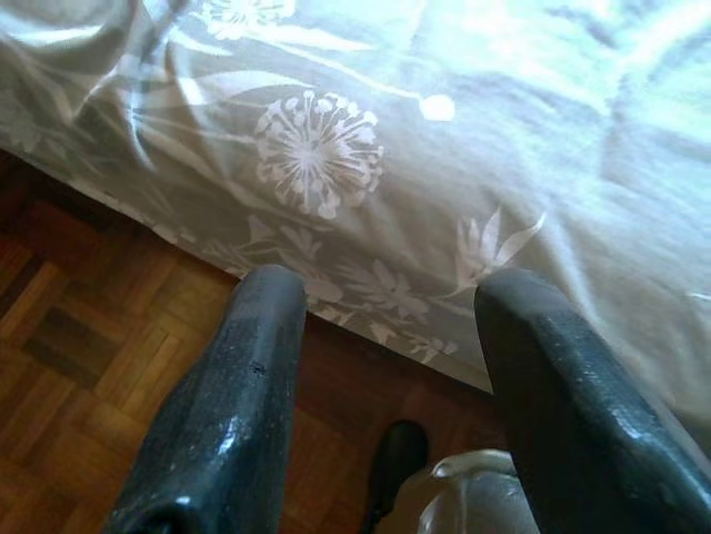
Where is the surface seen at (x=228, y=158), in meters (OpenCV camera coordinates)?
(-0.085, -0.074, 0.305)

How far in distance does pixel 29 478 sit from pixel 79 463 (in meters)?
0.070

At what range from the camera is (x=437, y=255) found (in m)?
0.288

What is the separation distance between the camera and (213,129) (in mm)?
300

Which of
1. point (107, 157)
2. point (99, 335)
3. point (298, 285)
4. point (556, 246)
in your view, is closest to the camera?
point (298, 285)

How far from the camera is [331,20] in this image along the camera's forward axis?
11.81 inches

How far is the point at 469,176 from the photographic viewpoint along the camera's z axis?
0.276 m

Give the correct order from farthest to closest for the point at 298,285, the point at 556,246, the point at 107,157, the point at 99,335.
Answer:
the point at 99,335 → the point at 107,157 → the point at 556,246 → the point at 298,285

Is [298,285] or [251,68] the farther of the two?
[251,68]

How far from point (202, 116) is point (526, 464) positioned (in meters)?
0.290

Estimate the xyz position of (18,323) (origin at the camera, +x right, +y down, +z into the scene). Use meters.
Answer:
(-0.523, 0.088, 0.699)

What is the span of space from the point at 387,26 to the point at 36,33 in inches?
9.46

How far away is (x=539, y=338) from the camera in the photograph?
7.2 cm

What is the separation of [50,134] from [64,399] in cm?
46.2

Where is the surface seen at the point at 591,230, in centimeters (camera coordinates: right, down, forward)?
(14.5, -2.2, 26.9)

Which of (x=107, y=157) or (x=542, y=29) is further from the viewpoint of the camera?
(x=107, y=157)

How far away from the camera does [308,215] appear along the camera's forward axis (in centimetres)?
30.6

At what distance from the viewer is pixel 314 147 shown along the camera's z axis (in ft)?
0.955

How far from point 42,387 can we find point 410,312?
619mm

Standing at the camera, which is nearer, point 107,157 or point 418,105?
point 418,105

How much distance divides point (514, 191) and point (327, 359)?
18.41 inches

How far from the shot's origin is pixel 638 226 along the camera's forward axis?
0.881 ft

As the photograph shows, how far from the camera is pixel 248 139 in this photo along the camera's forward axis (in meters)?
0.297
